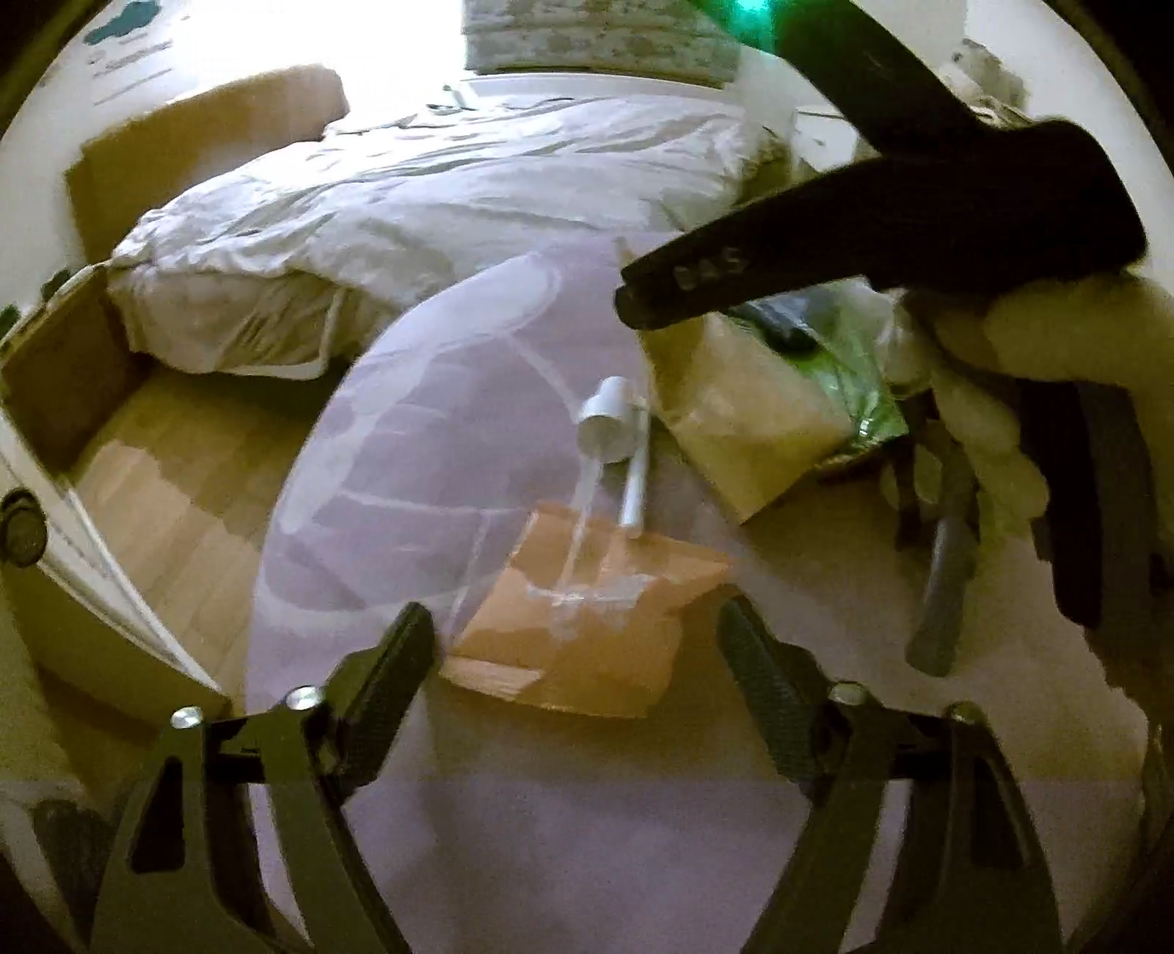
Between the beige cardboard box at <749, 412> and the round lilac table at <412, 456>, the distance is 12.8 centimeters.
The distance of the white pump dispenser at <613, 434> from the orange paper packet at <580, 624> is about 7.2 centimeters.
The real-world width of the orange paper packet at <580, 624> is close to 5.8 centimeters.
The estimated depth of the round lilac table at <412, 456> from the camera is 16.8 centimeters.
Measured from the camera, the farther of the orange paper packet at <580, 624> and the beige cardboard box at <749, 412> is the beige cardboard box.
